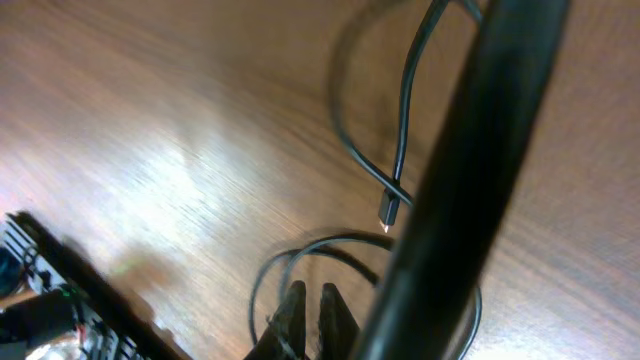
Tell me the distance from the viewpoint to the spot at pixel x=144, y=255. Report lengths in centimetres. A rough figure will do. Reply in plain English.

Along the camera's viewing axis, the spot at pixel x=144, y=255 is 40 centimetres out.

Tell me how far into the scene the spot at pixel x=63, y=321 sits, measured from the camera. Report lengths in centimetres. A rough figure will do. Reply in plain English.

The distance from the camera to the spot at pixel x=63, y=321 is 41 centimetres.

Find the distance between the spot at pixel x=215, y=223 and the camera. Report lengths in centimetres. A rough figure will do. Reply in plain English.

The range from the camera to the spot at pixel x=215, y=223 is 34 centimetres.

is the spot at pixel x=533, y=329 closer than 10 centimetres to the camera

no

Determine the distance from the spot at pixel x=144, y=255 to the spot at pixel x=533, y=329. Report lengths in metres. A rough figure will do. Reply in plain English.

From the spot at pixel x=144, y=255 to the spot at pixel x=533, y=329 it is 0.41 metres.

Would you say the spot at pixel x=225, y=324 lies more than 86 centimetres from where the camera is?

no

